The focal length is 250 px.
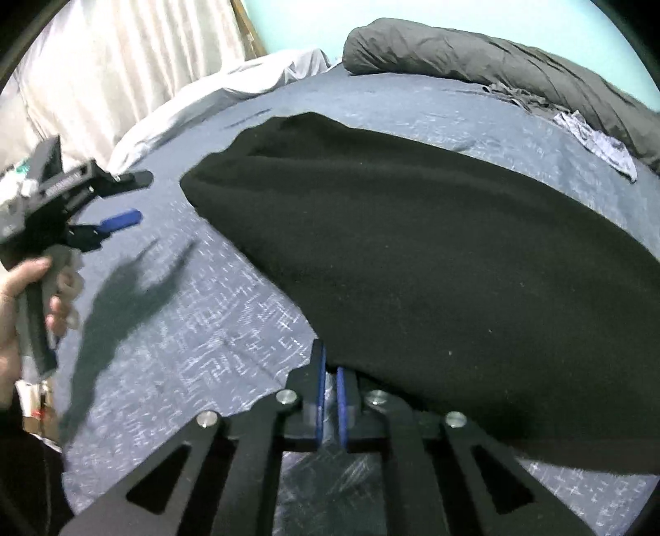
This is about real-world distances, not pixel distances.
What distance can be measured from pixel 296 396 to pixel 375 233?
0.371ft

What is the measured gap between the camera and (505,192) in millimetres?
153

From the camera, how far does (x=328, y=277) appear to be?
0.15m

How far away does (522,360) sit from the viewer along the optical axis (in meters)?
0.09

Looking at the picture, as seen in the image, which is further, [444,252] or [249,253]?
[249,253]

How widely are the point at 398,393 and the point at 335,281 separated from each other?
72 mm

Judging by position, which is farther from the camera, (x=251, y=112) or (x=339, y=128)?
(x=251, y=112)

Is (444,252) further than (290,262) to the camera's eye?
No

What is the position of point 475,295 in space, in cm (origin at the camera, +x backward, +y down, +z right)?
(-11.7, 0.7, 7.6)

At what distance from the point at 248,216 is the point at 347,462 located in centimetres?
18.7

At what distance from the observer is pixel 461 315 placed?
4.50 inches

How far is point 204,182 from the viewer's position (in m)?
0.24

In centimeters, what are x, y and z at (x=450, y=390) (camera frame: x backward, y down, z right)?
(-9.9, 4.9, 5.5)

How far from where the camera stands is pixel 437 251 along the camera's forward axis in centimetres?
13.9

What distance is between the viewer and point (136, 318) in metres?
0.18

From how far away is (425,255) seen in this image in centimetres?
13.9

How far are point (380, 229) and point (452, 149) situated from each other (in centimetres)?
18.0

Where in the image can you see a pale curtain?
(124, 62)
